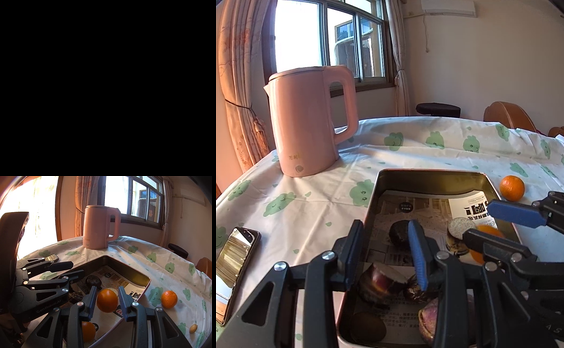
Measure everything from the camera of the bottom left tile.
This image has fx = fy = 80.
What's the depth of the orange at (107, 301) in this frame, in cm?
~9.9cm.
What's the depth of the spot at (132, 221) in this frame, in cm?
~120.1cm.
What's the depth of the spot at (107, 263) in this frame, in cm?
~25.2cm.
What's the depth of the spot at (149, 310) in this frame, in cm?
~6.7cm.
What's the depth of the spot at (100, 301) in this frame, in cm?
~10.2cm.
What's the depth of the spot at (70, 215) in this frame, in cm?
~76.2cm.
